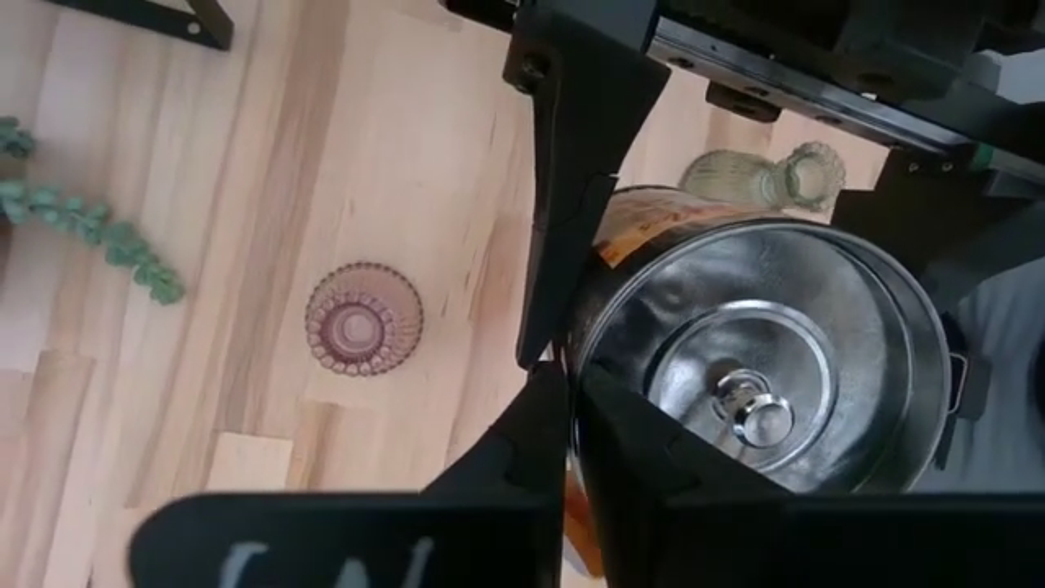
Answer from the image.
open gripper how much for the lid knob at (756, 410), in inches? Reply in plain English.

The lid knob at (756, 410) is roughly 0.4 inches across.

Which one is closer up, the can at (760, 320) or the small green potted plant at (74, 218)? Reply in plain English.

Out of the can at (760, 320) and the small green potted plant at (74, 218), closest to the camera is the can.

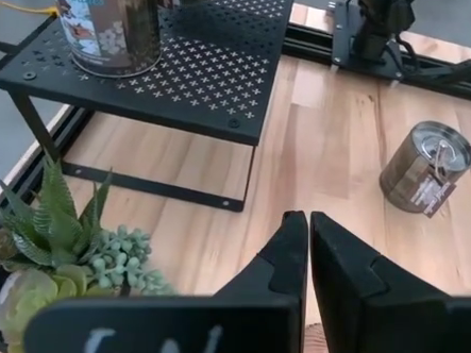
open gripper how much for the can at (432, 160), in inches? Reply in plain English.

The can at (432, 160) is roughly 3.0 inches across.

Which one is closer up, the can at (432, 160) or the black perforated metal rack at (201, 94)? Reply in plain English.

Out of the can at (432, 160) and the black perforated metal rack at (201, 94), closest to the camera is the black perforated metal rack.

